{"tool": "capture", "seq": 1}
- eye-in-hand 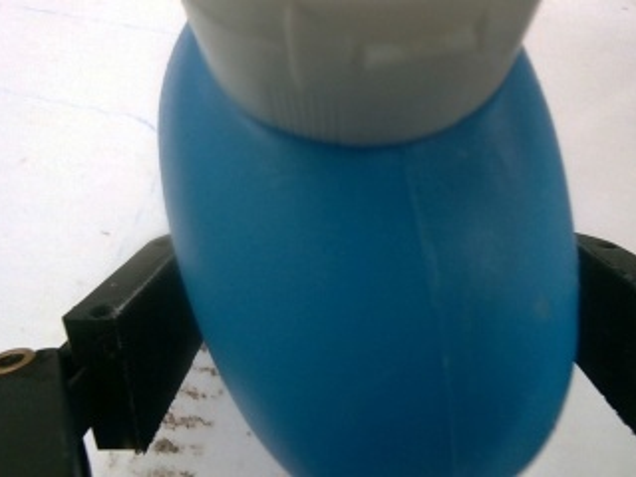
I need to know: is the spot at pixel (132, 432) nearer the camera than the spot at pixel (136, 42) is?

yep

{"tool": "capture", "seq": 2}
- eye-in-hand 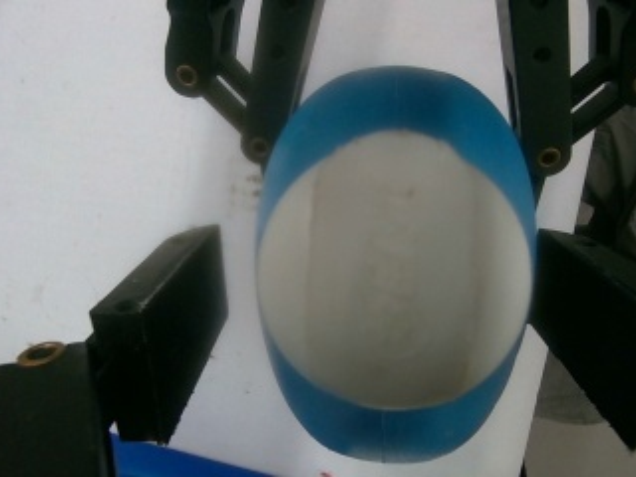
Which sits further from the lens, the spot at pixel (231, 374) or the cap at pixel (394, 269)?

the spot at pixel (231, 374)

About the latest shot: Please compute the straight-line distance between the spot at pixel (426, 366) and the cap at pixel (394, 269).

around 2.5 cm

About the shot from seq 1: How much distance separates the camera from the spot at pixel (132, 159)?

around 25.1 cm

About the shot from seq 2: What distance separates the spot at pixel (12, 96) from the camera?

around 36.5 cm

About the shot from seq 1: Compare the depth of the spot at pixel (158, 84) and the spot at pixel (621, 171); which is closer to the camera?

the spot at pixel (621, 171)

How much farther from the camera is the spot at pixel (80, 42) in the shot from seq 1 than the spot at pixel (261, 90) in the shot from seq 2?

18.9 cm

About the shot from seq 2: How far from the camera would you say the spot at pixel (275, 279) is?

around 7.5 cm

